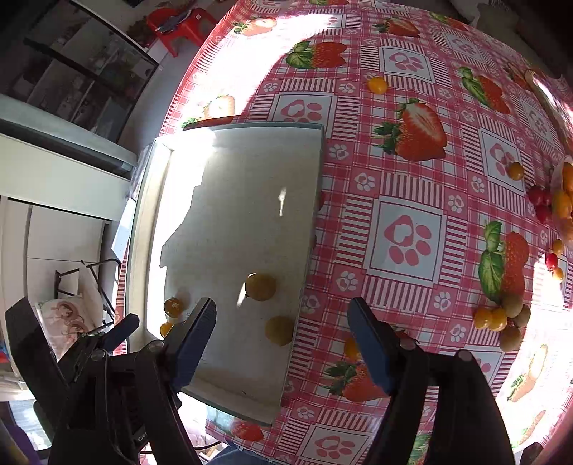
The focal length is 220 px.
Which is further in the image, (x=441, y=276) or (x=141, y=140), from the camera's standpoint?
(x=141, y=140)

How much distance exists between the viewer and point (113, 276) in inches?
42.34

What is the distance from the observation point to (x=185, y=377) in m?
0.067

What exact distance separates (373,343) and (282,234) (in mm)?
138

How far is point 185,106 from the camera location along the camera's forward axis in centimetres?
24.9

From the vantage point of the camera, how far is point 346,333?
18.1cm

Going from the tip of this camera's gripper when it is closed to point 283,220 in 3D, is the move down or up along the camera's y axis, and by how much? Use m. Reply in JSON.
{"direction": "up", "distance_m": 0.059}

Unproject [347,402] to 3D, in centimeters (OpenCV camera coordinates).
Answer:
(6.6, 15.8, 17.1)

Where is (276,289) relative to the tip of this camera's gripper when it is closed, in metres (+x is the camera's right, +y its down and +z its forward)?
(-0.005, 0.005, 0.068)

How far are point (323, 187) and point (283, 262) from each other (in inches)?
3.10

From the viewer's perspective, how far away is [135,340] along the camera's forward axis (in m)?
0.226

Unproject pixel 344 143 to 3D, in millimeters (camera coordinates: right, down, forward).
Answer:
(63, -100, 196)

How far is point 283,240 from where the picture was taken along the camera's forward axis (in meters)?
0.200

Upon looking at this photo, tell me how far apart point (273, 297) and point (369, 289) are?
86 mm

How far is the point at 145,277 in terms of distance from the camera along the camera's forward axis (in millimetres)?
246

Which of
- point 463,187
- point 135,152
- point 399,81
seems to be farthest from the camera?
point 135,152

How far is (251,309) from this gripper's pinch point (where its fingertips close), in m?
0.083

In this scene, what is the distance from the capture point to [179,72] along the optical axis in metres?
1.123

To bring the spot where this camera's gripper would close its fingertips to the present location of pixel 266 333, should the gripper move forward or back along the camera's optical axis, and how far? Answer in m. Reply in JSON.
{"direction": "forward", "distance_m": 0.053}

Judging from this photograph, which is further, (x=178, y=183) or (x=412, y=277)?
(x=178, y=183)

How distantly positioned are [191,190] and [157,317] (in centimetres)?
16.4

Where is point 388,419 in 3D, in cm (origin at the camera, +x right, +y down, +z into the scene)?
(2.9, 4.8, 4.1)

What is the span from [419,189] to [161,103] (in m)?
1.619

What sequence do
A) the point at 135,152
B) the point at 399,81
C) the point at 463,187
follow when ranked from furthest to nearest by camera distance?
the point at 135,152 → the point at 399,81 → the point at 463,187

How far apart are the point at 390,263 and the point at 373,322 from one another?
0.105 meters

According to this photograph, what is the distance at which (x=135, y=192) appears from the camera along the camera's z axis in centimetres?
107.0

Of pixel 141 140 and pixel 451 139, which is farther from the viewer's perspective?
pixel 141 140
